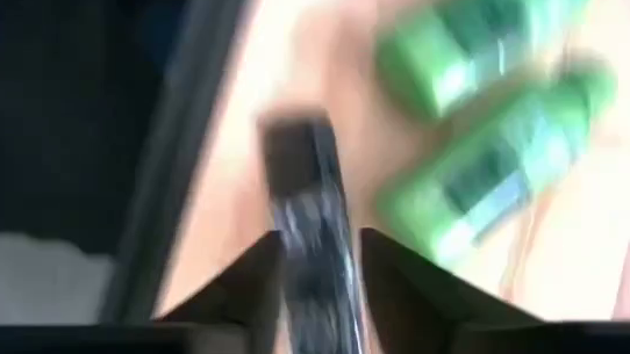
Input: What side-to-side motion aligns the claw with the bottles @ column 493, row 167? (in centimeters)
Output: 6.2 centimeters to the right
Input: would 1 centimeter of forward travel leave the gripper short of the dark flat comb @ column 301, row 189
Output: yes
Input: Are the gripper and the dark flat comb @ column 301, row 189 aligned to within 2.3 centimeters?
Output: yes
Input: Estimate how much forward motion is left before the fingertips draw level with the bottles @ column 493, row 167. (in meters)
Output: approximately 0.032 meters
